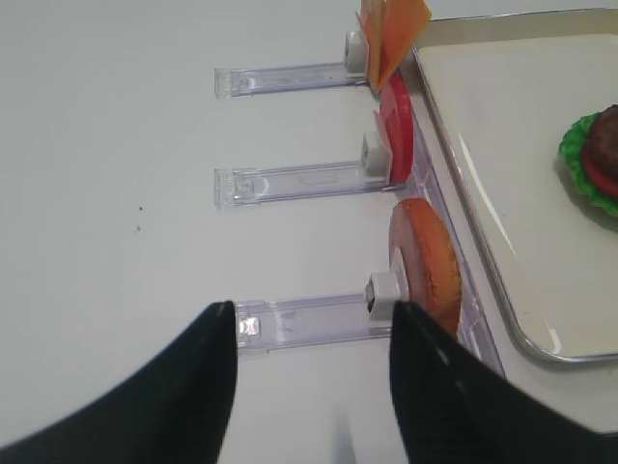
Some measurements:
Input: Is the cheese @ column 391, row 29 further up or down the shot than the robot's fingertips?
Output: up
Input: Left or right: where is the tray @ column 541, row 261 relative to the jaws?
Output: right
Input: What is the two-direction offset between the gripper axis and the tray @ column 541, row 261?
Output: right 17.3 cm / down 9.5 cm
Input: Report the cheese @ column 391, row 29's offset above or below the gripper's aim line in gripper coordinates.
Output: up 6.6 cm
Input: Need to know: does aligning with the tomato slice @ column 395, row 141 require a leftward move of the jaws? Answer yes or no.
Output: no
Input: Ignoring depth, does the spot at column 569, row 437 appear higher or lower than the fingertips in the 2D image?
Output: lower
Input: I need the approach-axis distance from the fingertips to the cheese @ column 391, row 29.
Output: 34.6 cm
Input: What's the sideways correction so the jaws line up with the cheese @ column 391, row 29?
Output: right 7.4 cm
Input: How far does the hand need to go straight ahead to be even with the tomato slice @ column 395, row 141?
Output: 24.9 cm
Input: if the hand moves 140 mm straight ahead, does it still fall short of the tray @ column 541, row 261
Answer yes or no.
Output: yes
